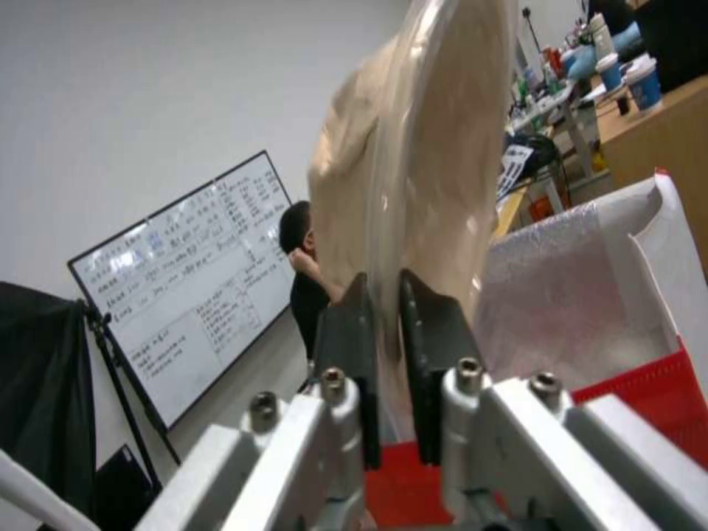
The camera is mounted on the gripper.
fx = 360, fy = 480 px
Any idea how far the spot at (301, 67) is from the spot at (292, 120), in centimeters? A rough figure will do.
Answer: about 45 centimeters
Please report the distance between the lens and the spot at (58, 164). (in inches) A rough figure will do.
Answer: about 77 inches
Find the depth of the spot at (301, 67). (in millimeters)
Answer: about 3254 millimeters
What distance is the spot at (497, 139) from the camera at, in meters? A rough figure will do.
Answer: about 0.19 meters
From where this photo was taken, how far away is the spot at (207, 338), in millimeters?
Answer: about 2345 millimeters
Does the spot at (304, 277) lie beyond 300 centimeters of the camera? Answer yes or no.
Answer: no
